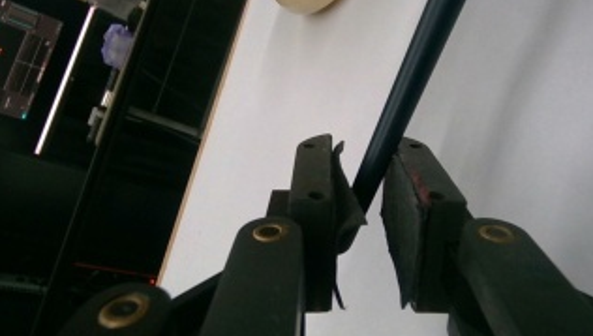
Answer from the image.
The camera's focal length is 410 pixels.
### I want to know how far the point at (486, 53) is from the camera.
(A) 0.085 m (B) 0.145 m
(B)

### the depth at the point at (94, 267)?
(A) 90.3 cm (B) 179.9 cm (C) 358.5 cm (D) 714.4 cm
(B)

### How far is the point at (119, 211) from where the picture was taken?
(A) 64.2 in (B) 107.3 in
(A)

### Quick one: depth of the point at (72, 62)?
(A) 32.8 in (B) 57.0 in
(B)

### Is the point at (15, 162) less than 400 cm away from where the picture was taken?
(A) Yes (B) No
(A)

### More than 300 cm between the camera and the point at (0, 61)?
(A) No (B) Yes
(A)

